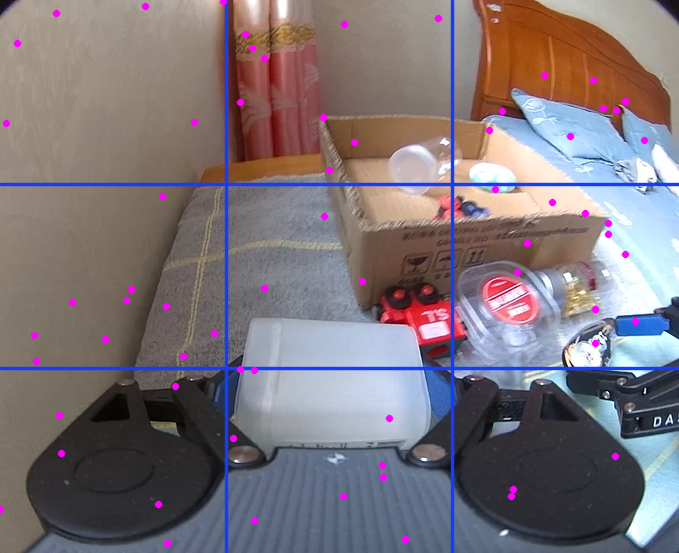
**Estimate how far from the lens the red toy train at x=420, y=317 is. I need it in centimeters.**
Estimated at 20.0 cm.

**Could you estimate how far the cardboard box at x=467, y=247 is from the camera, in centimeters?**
Estimated at 20.6 cm.

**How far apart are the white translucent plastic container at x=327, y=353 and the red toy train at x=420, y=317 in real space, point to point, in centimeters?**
Roughly 9.2 cm.

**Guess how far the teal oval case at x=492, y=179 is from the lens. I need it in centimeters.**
Close to 33.2 cm.

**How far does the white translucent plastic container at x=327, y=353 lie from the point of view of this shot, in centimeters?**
About 13.0 cm.

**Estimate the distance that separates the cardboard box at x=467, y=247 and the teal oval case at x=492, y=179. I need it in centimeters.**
Close to 18.8 cm.

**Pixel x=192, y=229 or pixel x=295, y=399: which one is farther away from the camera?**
Pixel x=192, y=229 is further.

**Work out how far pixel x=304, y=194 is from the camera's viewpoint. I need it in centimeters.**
That's 34.3 cm.

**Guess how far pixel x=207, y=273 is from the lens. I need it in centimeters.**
26.3 cm, roughly.

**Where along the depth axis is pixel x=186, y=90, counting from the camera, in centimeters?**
About 34.1 cm.

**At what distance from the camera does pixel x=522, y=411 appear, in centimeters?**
That's 7.8 cm.

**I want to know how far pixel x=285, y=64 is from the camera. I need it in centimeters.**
Approximately 52.6 cm.

